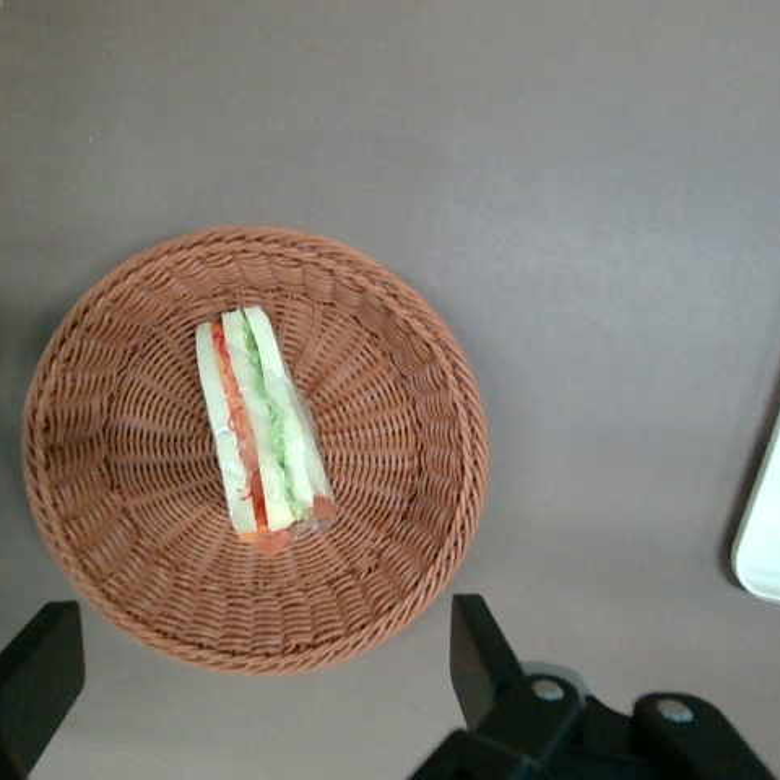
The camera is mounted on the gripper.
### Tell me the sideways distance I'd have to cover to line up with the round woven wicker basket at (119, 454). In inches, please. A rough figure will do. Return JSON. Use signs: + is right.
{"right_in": -6}

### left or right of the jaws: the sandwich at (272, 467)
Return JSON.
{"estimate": "left"}

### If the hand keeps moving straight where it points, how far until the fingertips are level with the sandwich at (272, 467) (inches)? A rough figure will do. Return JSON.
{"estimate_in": 7}

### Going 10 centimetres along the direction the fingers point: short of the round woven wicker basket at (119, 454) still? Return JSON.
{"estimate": true}

